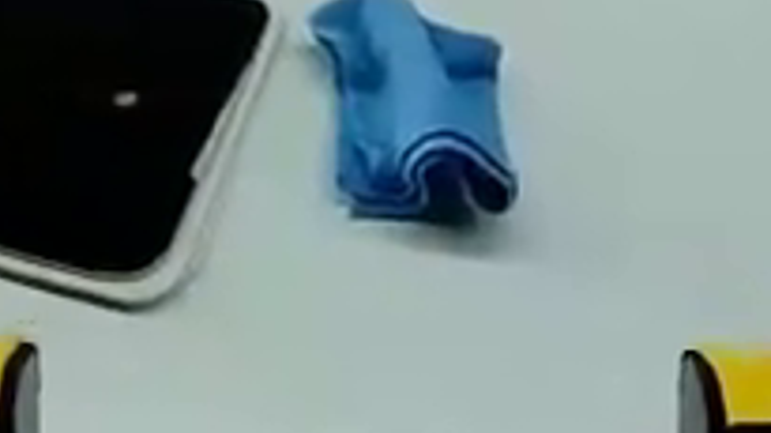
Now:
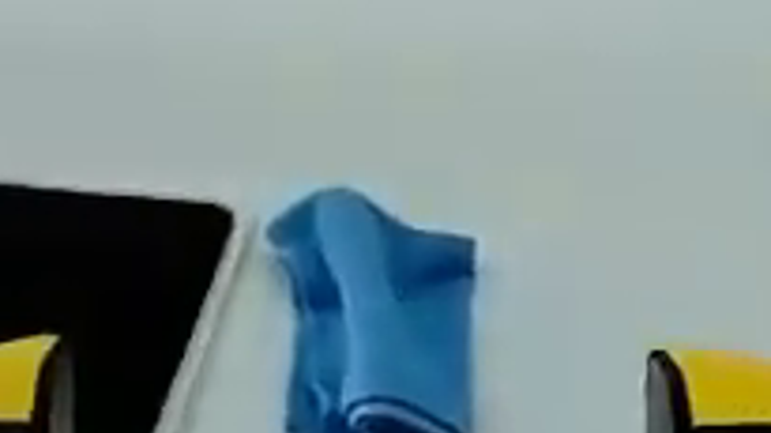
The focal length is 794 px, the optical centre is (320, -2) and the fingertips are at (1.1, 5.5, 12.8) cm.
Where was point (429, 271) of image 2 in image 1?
[460, 67]
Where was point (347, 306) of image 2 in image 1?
[397, 76]
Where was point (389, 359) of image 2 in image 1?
[445, 113]
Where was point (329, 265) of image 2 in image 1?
[375, 45]
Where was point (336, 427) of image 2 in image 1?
[384, 180]
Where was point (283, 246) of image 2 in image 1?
[328, 30]
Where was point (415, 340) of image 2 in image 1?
[463, 108]
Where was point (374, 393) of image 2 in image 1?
[440, 129]
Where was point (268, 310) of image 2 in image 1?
[307, 89]
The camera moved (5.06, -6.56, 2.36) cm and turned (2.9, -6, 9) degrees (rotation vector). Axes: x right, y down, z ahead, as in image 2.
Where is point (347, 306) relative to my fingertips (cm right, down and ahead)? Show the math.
Same point in image 1: (397, 76)
Lens distortion: too large to triangulate
Estimated depth: about 23.9 cm
Right of the camera: about 0.9 cm
Down from the camera: about 9.8 cm
Offset = (right, down, depth) - fingertips = (0.9, 9.8, 23.9) - (1.1, 5.5, 12.8) = (-0.2, 4.3, 11.1) cm
Is that point where the fingertips would close? no
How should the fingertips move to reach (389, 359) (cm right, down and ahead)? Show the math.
Same point in image 1: (445, 113)
Lens distortion: too large to triangulate
Estimated depth: about 21.2 cm
Right of the camera: about 2.0 cm
Down from the camera: about 10.4 cm
Offset = (right, down, depth) - fingertips = (2.0, 10.4, 21.2) - (1.1, 5.5, 12.8) = (0.9, 4.9, 8.4) cm
Is that point where the fingertips would close? no
